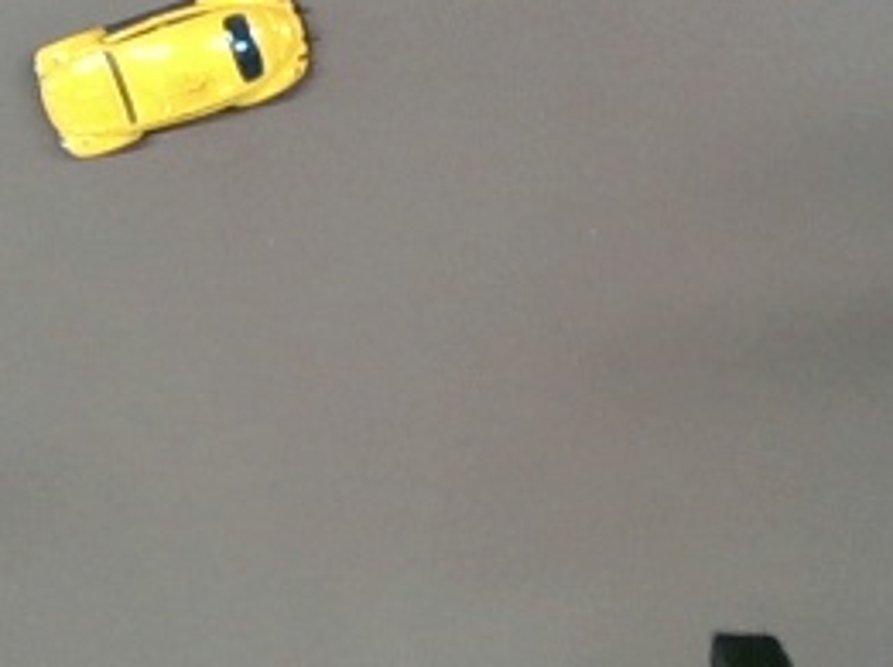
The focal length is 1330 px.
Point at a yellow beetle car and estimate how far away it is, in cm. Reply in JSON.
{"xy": [224, 53], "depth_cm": 50.0}
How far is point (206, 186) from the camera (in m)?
0.545
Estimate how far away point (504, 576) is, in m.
0.582
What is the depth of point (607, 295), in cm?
55.3
